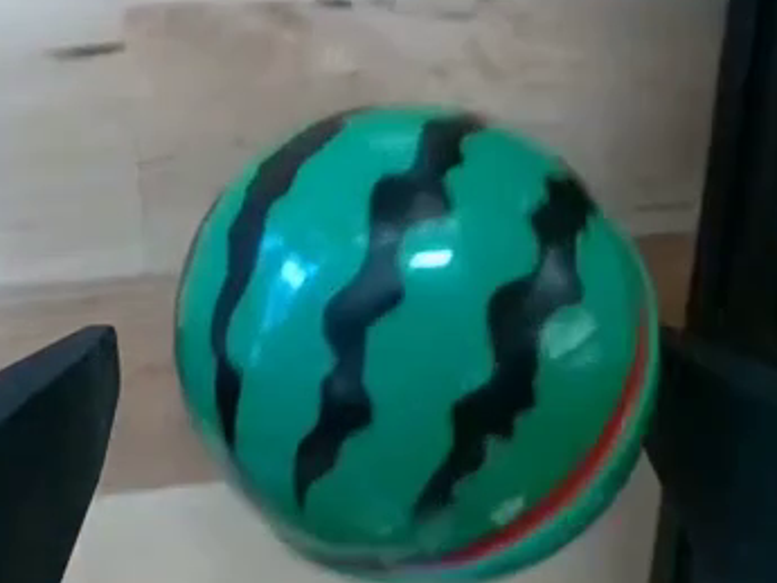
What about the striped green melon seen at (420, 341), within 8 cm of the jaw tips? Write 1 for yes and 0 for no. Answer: 1
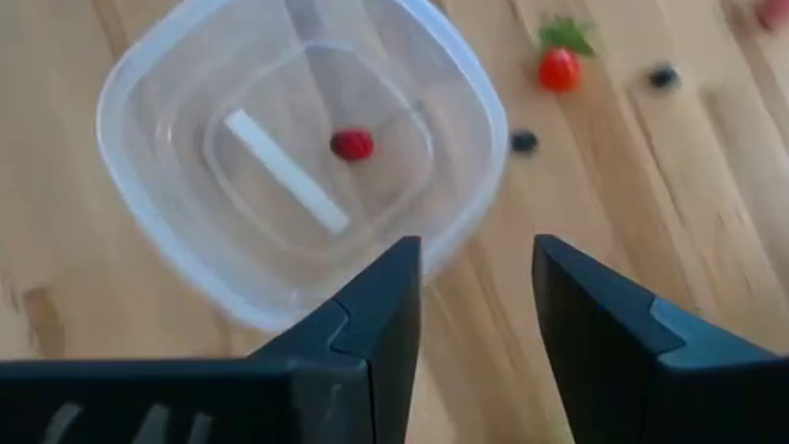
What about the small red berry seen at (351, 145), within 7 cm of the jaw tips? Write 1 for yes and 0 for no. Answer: 0
